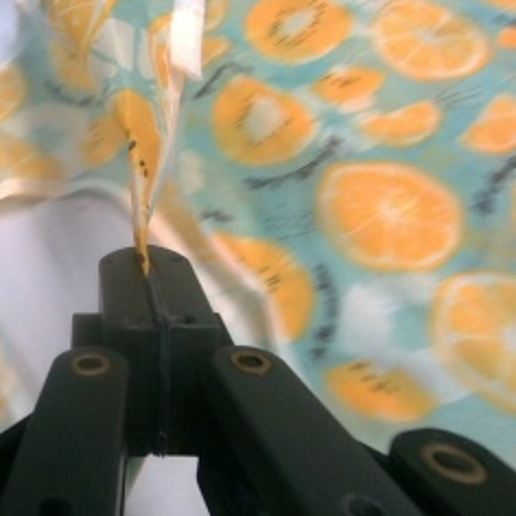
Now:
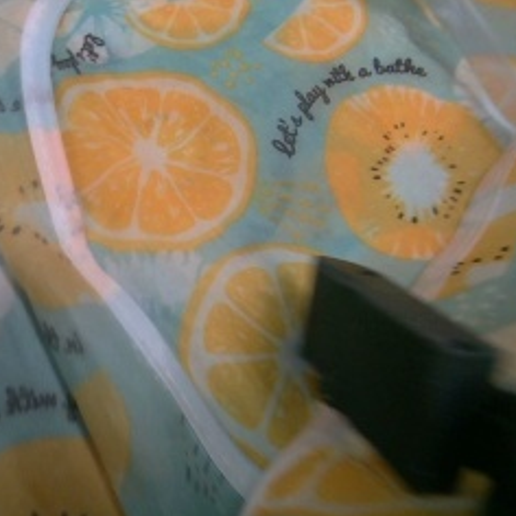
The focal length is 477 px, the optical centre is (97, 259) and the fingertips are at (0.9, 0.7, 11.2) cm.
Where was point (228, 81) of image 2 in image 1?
[435, 166]
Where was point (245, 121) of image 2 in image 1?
[452, 192]
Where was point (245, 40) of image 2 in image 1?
[443, 139]
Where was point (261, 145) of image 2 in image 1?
[465, 207]
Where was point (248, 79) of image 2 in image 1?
[449, 165]
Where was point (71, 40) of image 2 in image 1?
[320, 141]
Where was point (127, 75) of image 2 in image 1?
[365, 162]
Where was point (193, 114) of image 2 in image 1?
[413, 188]
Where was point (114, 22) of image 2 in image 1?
[347, 129]
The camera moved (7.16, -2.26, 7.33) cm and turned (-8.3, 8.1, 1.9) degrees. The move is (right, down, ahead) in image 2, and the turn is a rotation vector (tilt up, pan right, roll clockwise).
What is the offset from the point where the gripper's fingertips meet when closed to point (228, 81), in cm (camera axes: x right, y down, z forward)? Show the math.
In image 1: (435, 166)
Lens distortion: small
Without the rotation = (435, 166) rotated by (8.3, -8.1, -1.9) degrees = (349, 93)
Shift in x = 349 - 228 = 121 px
Pixels from centre = 349 - 97 = 252 px
Depth = (focal length × move right - pixels from centre × move ahead) / shift = (477 × 7.16 - 252 × 7.33) / 121 = (3415.32 - 1847.16) / 121 = 1568.16 / 121 = 13.0 cm
Right of the camera = (x - centre x) × depth / focal length = (228 - 97) × 13.0 / 477 = 3.6 cm
Down from the camera = (y - centre y) × depth / focal length = (81 - 259) × 13.0 / 477 = -4.9 cm
From the fingertips = (right, down, depth) - fingertips = (3.6, -4.9, 13.0) - (0.9, 0.7, 11.2) = (2.7, -5.6, 1.8) cm
If I closed now, would that point be between the fingertips? no
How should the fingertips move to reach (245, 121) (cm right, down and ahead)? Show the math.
In image 1: (452, 192)
Lens distortion: small
Without the rotation = (452, 192) rotated by (8.3, -8.1, -1.9) degrees = (362, 119)
Shift in x = 362 - 245 = 117 px
Pixels from centre = 362 - 97 = 265 px
Depth = (focal length × move right - pixels from centre × move ahead) / shift = (477 × 7.16 - 265 × 7.33) / 117 = (3415.32 - 1942.45) / 117 = 1472.87 / 117 = 12.6 cm
Right of the camera = (x - centre x) × depth / focal length = (245 - 97) × 12.6 / 477 = 3.9 cm
Down from the camera = (y - centre y) × depth / focal length = (121 - 259) × 12.6 / 477 = -3.6 cm
From the fingertips = (right, down, depth) - fingertips = (3.9, -3.6, 12.6) - (0.9, 0.7, 11.2) = (3.0, -4.3, 1.4) cm
If I closed now, would that point be between the fingertips? no
